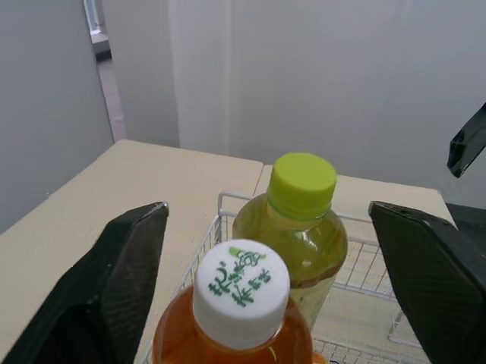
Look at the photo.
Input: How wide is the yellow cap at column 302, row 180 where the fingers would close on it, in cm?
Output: 2.8 cm
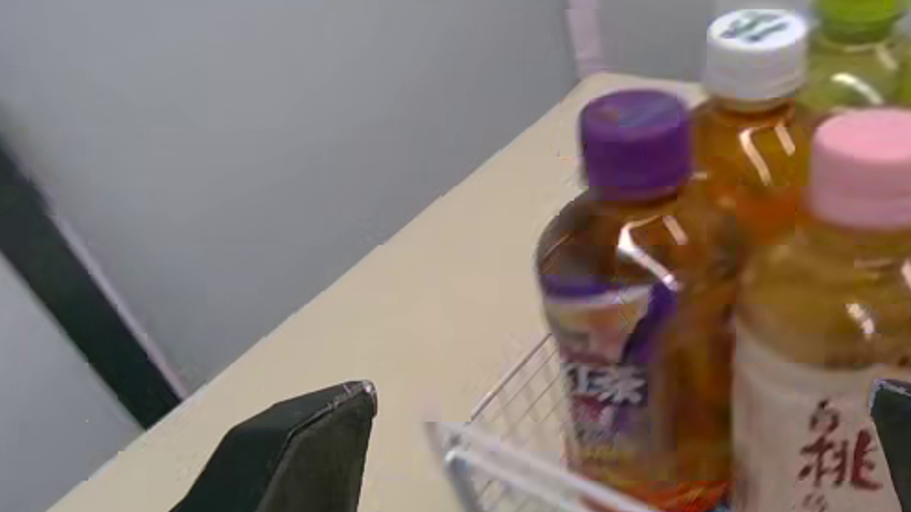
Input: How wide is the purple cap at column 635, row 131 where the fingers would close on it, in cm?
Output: 2.9 cm
